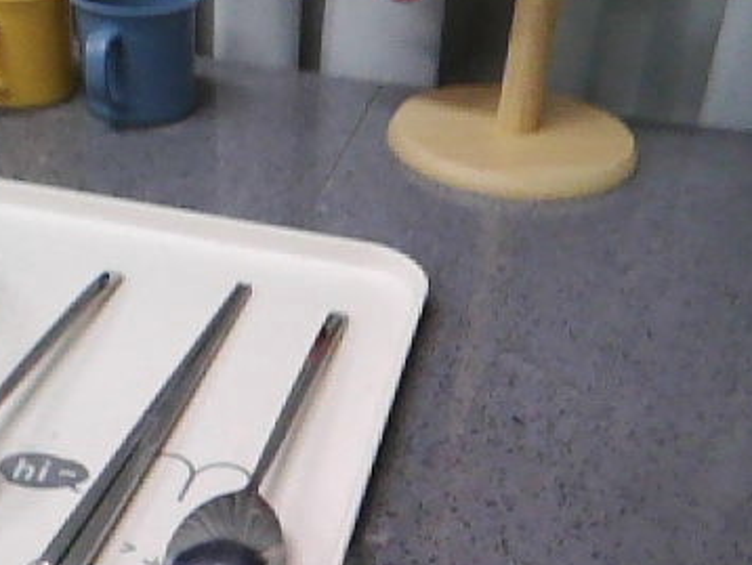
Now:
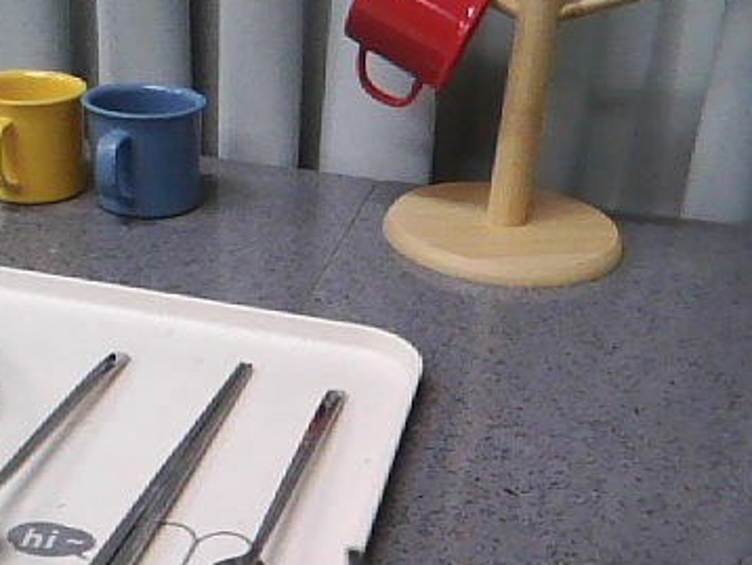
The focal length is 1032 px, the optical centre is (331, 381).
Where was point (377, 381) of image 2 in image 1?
[380, 302]
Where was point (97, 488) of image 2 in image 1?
[90, 416]
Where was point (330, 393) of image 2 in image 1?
[332, 316]
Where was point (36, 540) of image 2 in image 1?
[28, 472]
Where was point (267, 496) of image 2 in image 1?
[267, 425]
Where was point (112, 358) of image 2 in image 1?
[105, 277]
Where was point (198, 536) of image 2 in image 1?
[195, 468]
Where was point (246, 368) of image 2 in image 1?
[244, 289]
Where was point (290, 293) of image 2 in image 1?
[291, 206]
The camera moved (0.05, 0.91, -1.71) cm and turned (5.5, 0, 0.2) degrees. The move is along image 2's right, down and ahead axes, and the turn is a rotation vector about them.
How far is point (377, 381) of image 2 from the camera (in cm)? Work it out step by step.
Match in image 1: (380, 302)
Lens distortion: small
With the camera's turn undone = (380, 302) rotated by (-5.5, 0, -0.2) degrees = (380, 401)
Parallax in y = 401 − 381 = 20 px
Pixels from centre = 401 − 381 = 20 px
Depth = (focal length × move down − pixels from centre × move ahead) ÷ parallax = (1032 × 0.91 − 20 × (-1.71)) ÷ 20 = (939.12 − (-34.2)) ÷ 20 = 973.32 ÷ 20 = 48.7 cm
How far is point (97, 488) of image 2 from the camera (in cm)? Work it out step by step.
Match in image 1: (90, 416)
Lens distortion: small
With the camera's turn undone = (90, 416) rotated by (-5.5, 0, -0.2) degrees = (88, 517)
Parallax in y = 517 − 488 = 29 px
Pixels from centre = 517 − 381 = 136 px
Depth = (focal length × move down − pixels from centre × move ahead) ÷ parallax = (1032 × 0.91 − 136 × (-1.71)) ÷ 29 = (939.12 − (-232.56)) ÷ 29 = 1171.68 ÷ 29 = 40.4 cm
